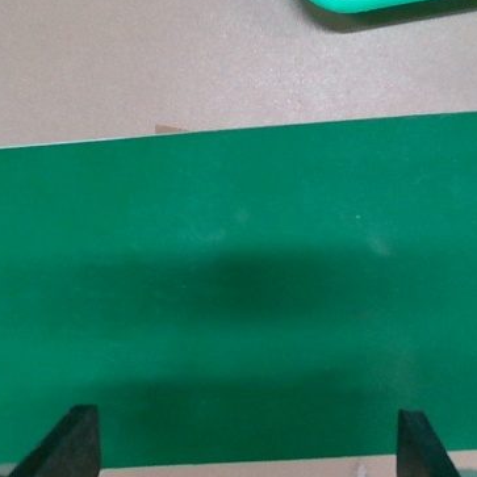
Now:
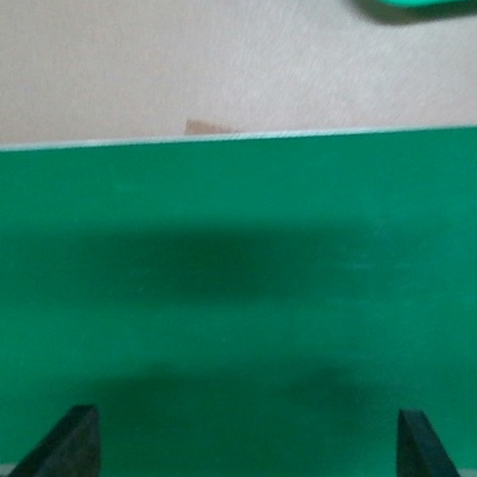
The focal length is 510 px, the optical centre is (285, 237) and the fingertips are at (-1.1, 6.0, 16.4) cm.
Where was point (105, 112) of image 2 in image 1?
[82, 120]
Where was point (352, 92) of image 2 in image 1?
[307, 95]
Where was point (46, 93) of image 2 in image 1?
[28, 105]
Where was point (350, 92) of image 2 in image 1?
[304, 95]
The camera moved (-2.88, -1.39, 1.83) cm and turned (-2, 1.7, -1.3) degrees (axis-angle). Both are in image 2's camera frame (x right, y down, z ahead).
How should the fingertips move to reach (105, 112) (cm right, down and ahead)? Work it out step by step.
Match in image 1: (82, 120)
Lens distortion: small
Without the rotation = (82, 120) rotated by (2, -1.7, 1.3) degrees = (65, 95)
Disparity in x = 65 - 105 = -40 px
Pixels from centre = 65 - 285 = -220 px
Depth = (focal length * move right - pixels from centre * move ahead) / disparity = (510 * (-2.88) - (-220) * 1.83) / (-40) = (-1468.8 - (-402.6)) / (-40) = -1066.2 / (-40) = 26.7 cm
Right of the camera = (x - centre x) * depth / focal length = (105 - 285) * 26.7 / 510 = -9.4 cm
Down from the camera = (y - centre y) * depth / focal length = (112 - 237) * 26.7 / 510 = -6.5 cm
From the fingertips = (right, down, depth) - fingertips = (-9.4, -6.5, 26.7) - (-1.1, 6.0, 16.4) = (-8.3, -12.5, 10.3) cm
Between the fingers? no
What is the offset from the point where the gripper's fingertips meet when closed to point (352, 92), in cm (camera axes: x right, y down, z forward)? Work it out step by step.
Match in image 1: (307, 95)
Lens distortion: small
Without the rotation = (307, 95) rotated by (2, -1.7, 1.3) degrees = (295, 76)
Disparity in x = 295 - 352 = -57 px
Pixels from centre = 295 - 285 = 10 px
Depth = (focal length * move right - pixels from centre * move ahead) / disparity = (510 * (-2.88) - 10 * 1.83) / (-57) = (-1468.8 - 18.3) / (-57) = -1487.1 / (-57) = 26.1 cm
Right of the camera = (x - centre x) * depth / focal length = (352 - 285) * 26.1 / 510 = 3.4 cm
Down from the camera = (y - centre y) * depth / focal length = (92 - 237) * 26.1 / 510 = -7.4 cm
From the fingertips = (right, down, depth) - fingertips = (3.4, -7.4, 26.1) - (-1.1, 6.0, 16.4) = (4.5, -13.4, 9.7) cm
Between the fingers? no
